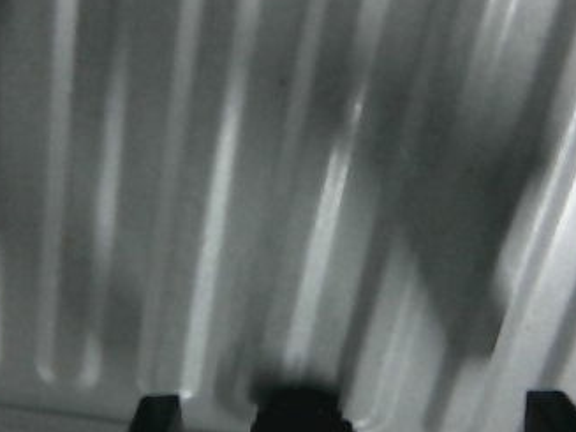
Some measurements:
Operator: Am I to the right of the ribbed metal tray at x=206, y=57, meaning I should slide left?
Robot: Yes
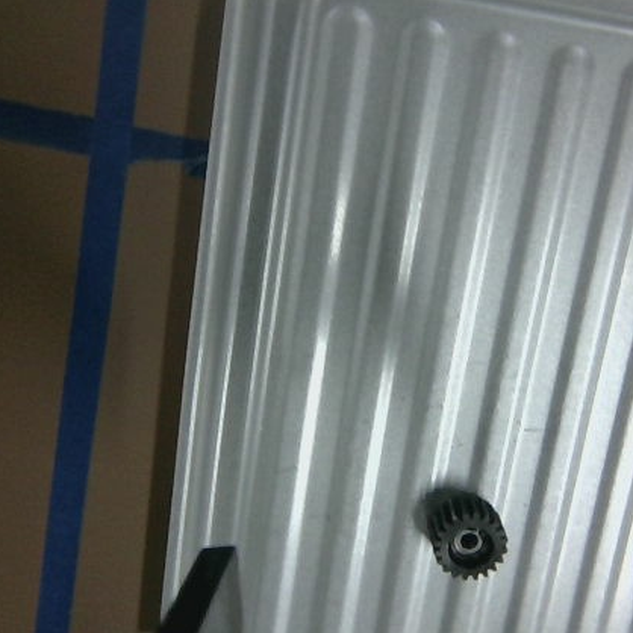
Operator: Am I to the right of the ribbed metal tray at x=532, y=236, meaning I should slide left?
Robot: No
